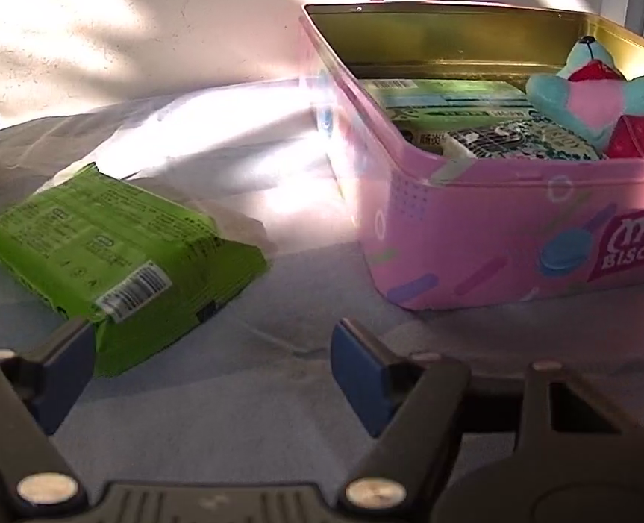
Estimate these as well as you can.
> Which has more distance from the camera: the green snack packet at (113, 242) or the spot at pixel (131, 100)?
the spot at pixel (131, 100)
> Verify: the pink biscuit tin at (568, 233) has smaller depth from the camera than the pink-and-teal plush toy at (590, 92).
yes
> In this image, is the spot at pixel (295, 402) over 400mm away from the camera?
no
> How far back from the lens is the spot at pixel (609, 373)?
21.6cm
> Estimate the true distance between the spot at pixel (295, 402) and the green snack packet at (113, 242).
10.5cm
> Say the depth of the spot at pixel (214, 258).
24.0cm
